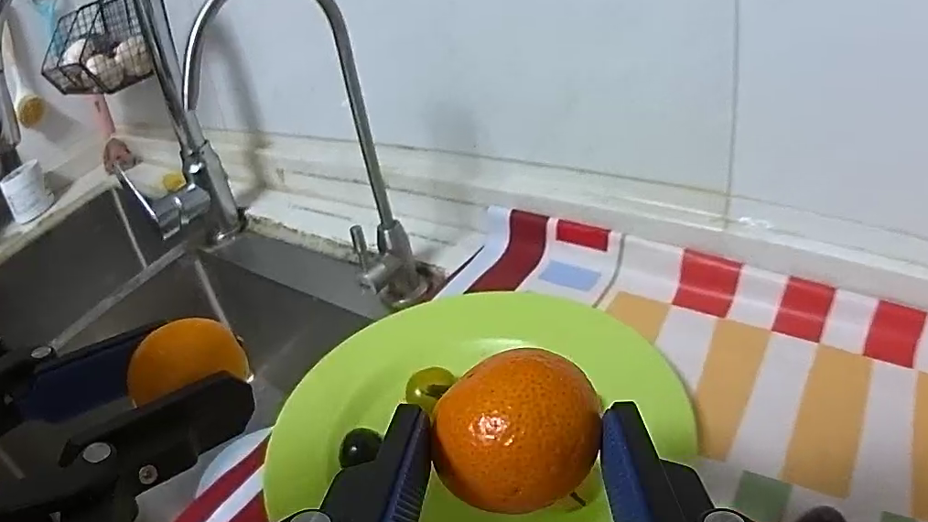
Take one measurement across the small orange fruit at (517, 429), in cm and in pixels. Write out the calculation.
True size ≈ 3.7 cm
Opposite edges: (517, 349), (517, 513)
Size in pixels = 513 - 349 = 164 px
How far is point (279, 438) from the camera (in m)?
0.279
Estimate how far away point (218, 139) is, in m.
0.641
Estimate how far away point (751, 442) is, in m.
0.267
